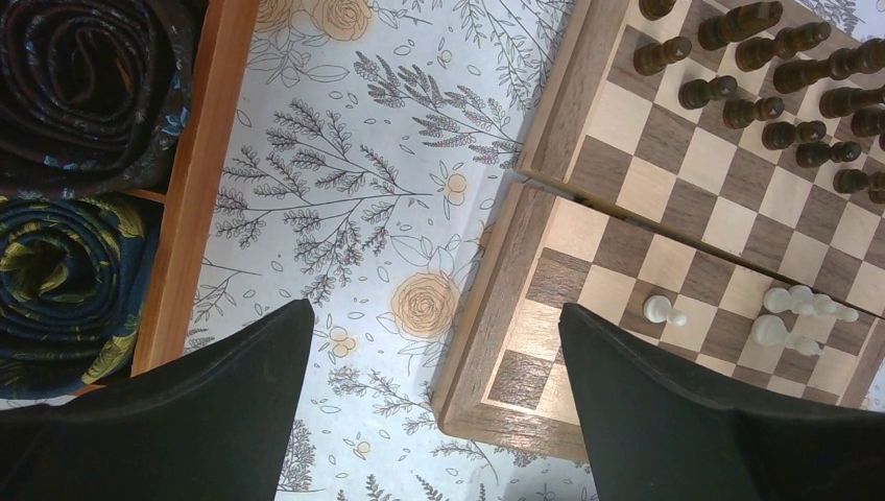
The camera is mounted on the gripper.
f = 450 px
Q: side-to-side offset of the floral cloth at (345, 189) from fingertips
Use a full sentence.
A: Compared with the fingertips, the floral cloth at (345, 189) sits off to the side by 5 cm to the left.
Q: Teleop check — nudging the hand 4.9 cm forward, would it still be short of the floral cloth at (345, 189)?
A: Yes
